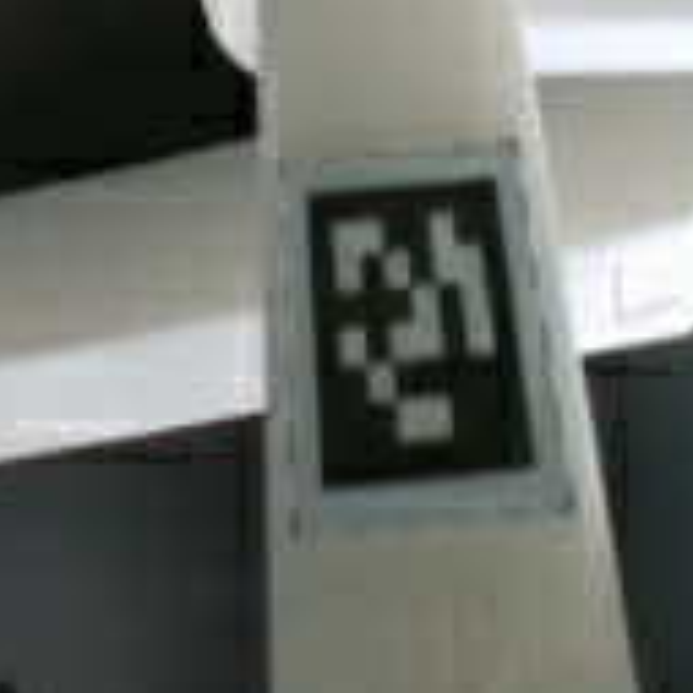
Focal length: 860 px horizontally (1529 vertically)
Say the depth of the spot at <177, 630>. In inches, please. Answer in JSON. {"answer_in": 12.3}
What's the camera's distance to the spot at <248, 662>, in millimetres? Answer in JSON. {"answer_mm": 323}
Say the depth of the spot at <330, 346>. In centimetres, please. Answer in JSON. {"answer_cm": 8.3}
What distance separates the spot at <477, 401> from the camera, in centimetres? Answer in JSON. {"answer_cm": 8.1}
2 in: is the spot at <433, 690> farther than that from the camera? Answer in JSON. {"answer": true}
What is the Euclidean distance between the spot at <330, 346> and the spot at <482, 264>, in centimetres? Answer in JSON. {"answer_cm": 1.6}
